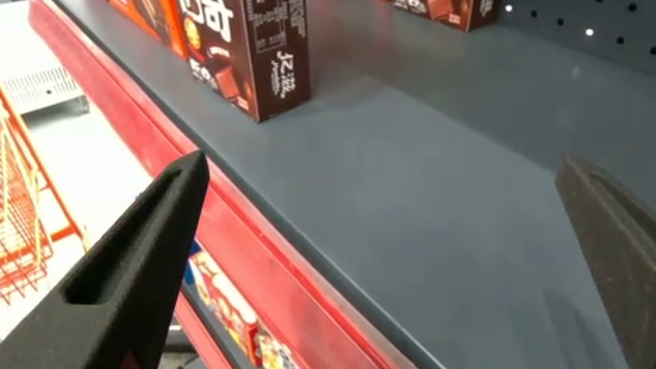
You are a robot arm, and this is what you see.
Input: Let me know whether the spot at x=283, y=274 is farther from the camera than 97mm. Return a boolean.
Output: True
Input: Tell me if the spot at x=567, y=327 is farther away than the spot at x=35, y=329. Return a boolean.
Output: True
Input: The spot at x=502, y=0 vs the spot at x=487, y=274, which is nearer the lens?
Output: The spot at x=487, y=274.
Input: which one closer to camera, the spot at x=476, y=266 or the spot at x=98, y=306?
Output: The spot at x=98, y=306.
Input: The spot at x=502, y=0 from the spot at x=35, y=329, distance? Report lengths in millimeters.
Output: About 502mm.
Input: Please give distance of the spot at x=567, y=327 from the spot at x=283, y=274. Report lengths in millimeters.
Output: About 139mm.
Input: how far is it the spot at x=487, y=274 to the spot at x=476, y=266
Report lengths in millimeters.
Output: About 7mm.
